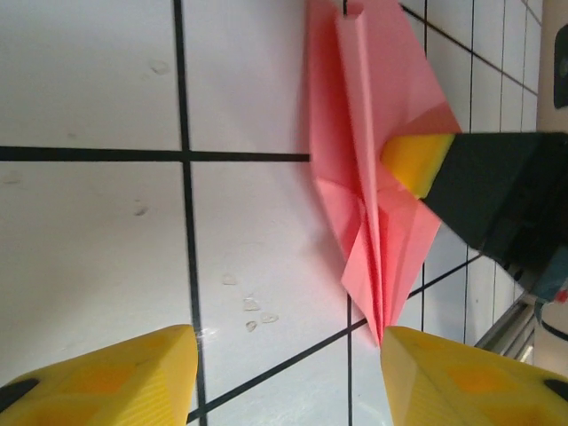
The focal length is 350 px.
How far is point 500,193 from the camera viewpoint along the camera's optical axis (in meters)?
0.158

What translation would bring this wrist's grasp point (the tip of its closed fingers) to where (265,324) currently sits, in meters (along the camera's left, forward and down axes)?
(0.009, 0.067, 0.016)

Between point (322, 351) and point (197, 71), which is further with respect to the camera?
point (322, 351)

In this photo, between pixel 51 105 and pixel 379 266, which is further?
pixel 379 266

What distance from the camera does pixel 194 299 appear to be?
0.134m

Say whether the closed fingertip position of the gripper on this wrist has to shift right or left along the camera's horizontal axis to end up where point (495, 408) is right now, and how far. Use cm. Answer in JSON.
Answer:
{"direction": "right", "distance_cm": 3.4}

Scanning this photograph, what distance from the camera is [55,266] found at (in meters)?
0.101

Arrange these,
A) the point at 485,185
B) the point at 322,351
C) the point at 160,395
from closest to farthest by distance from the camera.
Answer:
the point at 160,395, the point at 485,185, the point at 322,351

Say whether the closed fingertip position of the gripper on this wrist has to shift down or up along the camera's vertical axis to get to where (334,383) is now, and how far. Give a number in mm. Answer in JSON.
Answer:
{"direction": "down", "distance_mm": 63}

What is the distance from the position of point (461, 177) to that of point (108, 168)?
14.8cm

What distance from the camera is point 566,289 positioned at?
14.0 cm

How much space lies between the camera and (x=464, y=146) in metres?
0.160

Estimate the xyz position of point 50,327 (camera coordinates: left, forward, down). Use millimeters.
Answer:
(67, 101, 33)

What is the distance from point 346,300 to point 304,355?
4.2cm

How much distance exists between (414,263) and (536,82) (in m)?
0.487

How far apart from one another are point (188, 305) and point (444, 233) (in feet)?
0.798

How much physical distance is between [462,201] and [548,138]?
0.141 ft

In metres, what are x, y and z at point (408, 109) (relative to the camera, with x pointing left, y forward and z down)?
(-0.069, 0.191, -0.058)

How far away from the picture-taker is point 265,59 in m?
0.151

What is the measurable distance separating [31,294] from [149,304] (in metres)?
0.035

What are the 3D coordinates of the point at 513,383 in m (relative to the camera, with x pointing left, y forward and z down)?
(-0.042, 0.064, 0.031)

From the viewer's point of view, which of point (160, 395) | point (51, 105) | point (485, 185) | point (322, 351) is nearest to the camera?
point (160, 395)

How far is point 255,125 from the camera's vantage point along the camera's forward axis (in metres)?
0.149

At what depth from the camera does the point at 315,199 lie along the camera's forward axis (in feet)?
0.590

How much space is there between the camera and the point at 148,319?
12.1cm

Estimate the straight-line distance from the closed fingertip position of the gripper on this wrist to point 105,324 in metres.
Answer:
0.061
